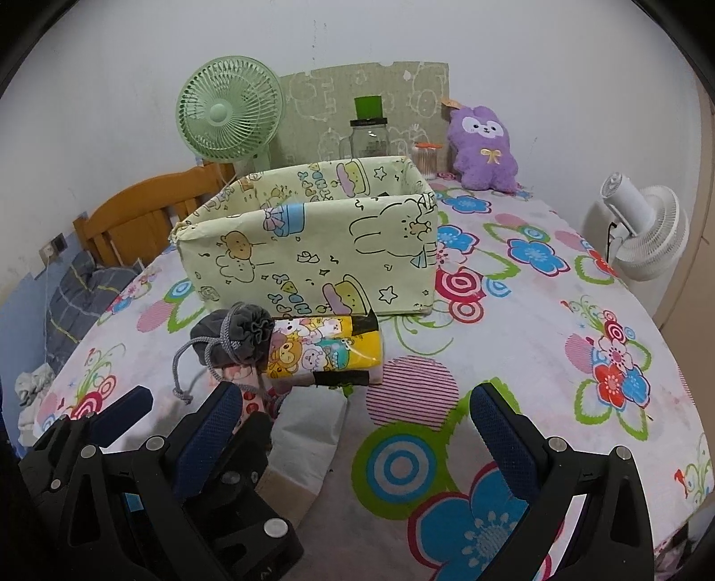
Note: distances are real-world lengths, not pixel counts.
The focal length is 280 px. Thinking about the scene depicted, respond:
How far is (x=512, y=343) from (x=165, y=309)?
349 mm

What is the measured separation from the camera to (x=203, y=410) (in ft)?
0.27

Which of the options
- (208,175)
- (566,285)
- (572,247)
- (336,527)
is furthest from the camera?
(208,175)

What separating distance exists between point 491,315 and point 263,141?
0.46m

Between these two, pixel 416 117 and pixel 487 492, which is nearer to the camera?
pixel 487 492

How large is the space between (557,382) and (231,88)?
0.56m

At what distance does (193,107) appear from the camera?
0.33 m

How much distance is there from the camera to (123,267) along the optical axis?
2.396 ft

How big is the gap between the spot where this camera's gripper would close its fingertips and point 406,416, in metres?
0.04

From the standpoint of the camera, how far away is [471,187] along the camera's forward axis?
45.5 cm

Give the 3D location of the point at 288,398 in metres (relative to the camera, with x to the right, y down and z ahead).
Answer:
(-0.038, 0.053, 0.149)

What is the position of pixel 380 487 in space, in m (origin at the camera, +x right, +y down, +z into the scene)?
(0.013, 0.092, 0.118)

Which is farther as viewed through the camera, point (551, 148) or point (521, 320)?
point (551, 148)

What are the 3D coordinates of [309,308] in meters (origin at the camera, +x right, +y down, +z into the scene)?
(-0.035, 0.002, 0.211)

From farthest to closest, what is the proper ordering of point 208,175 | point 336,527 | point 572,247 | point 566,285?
point 208,175, point 572,247, point 566,285, point 336,527

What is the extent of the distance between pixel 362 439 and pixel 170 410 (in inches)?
5.66

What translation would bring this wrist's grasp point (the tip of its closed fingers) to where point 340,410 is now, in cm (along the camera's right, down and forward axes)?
(-0.9, 2.0, 1.3)

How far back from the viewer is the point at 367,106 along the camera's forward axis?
1.320 feet

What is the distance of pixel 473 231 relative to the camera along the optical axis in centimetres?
31.9

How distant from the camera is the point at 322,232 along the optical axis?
6.55 inches

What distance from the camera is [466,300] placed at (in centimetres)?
22.1

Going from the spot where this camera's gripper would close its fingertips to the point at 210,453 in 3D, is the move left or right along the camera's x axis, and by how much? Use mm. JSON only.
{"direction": "left", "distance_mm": 51}

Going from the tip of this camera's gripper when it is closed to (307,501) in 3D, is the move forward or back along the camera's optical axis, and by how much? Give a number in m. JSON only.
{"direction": "back", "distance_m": 0.023}

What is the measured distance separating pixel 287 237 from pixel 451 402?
14.5cm

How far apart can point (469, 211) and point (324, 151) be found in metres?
0.39

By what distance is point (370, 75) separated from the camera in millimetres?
450

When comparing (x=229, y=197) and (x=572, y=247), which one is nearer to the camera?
(x=229, y=197)
